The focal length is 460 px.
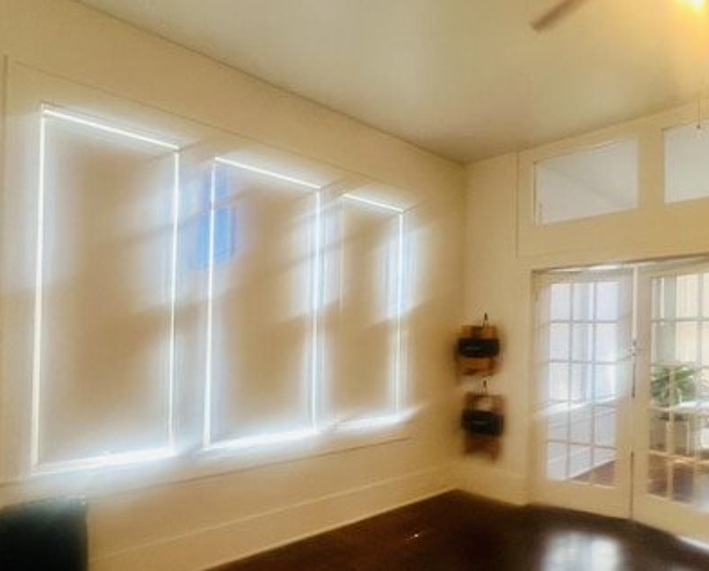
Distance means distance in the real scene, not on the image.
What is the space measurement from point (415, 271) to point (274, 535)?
8.21 ft

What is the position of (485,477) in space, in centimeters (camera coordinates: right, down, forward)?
(123, 185, 423)

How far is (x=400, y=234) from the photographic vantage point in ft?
13.9

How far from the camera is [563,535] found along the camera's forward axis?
10.9 ft

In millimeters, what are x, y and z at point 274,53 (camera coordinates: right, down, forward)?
(-506, -1388, 2950)

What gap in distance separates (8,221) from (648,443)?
14.8 ft

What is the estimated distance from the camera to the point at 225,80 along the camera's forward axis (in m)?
3.03

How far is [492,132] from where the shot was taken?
4116 millimetres

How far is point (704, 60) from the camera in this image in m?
3.07

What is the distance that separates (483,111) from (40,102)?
292 cm

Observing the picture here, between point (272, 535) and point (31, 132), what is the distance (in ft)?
9.01

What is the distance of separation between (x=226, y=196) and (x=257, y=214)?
0.25 meters

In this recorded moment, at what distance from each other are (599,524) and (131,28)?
4687 mm

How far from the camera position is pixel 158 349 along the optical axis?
2592mm

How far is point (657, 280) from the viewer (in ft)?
12.5

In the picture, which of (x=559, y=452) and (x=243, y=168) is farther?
(x=559, y=452)

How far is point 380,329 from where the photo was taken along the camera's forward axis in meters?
3.94

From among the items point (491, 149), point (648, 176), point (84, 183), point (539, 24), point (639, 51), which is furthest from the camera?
point (491, 149)

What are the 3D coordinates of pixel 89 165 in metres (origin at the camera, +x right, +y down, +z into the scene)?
(-1.43, -0.63, 2.47)

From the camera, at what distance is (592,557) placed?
2.96 metres

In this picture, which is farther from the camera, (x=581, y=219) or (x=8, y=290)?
(x=581, y=219)

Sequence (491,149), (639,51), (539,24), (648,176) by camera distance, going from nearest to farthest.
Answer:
(539,24) → (639,51) → (648,176) → (491,149)

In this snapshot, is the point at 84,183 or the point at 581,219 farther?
the point at 581,219
